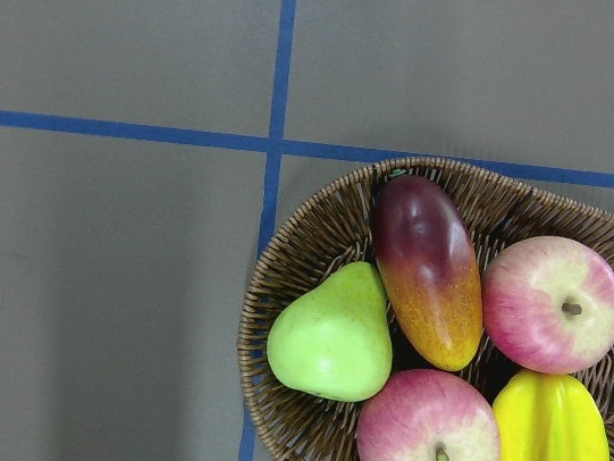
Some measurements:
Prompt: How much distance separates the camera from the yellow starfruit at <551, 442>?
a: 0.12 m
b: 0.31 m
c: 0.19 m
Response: b

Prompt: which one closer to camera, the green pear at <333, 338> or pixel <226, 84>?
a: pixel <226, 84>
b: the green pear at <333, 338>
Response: b

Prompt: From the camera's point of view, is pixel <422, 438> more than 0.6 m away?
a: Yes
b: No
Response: b

